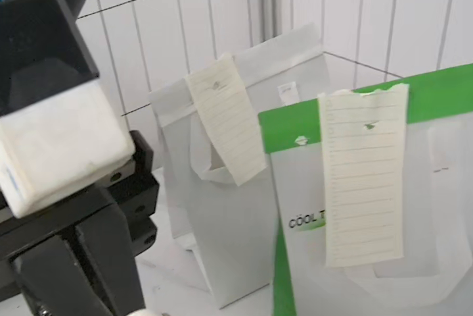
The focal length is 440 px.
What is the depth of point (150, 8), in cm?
72.4
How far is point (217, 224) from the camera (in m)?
0.51
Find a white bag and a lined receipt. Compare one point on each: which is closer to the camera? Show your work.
White bag: at (224, 216), depth ≈ 50.7 cm
Lined receipt: at (364, 120), depth ≈ 34.8 cm
Depths: 34.8 < 50.7
Closer: lined receipt
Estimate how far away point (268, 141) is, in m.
0.34
